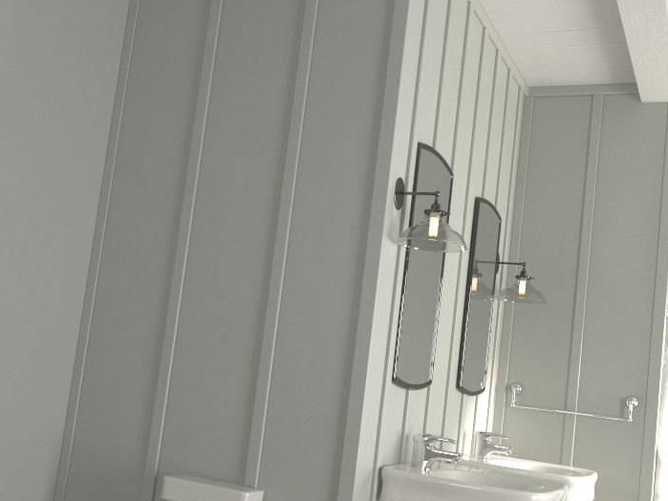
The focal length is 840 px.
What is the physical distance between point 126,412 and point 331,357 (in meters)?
0.83

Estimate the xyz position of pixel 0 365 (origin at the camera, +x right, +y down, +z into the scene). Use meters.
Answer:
(-1.12, 0.39, 2.82)

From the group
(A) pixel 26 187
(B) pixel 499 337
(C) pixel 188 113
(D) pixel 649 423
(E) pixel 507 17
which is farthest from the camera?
(B) pixel 499 337

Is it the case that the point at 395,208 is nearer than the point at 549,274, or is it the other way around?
the point at 395,208

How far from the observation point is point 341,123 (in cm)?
287

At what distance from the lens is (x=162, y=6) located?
129 inches

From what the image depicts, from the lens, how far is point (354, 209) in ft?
9.15

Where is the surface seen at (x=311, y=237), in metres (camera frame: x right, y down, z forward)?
(-0.08, -0.04, 2.84)

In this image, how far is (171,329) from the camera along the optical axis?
2.99 meters

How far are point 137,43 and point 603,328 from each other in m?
2.51

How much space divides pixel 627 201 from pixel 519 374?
1.00m

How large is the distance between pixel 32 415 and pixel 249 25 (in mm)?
1602

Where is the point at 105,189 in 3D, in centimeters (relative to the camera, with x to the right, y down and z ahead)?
(-87, -23, 323)

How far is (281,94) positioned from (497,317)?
5.79 feet

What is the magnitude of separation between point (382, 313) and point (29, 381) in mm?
1267

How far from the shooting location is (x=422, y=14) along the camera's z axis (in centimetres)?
298

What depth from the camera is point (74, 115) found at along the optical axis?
3.09 m

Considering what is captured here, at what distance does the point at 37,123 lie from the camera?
2931 millimetres

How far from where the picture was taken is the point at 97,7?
3.18 m

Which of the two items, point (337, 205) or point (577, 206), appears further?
point (577, 206)

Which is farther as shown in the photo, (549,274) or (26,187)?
(549,274)

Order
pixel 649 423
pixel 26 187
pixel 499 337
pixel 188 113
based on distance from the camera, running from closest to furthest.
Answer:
1. pixel 26 187
2. pixel 188 113
3. pixel 649 423
4. pixel 499 337

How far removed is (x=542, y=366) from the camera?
4181 mm
